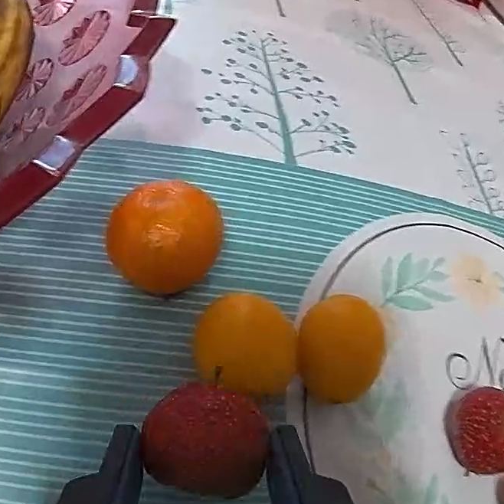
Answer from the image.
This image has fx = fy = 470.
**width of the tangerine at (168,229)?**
Roughly 3.9 cm.

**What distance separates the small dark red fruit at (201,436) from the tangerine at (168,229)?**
Roughly 6.7 cm.

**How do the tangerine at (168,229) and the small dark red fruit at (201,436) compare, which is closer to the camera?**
The small dark red fruit.

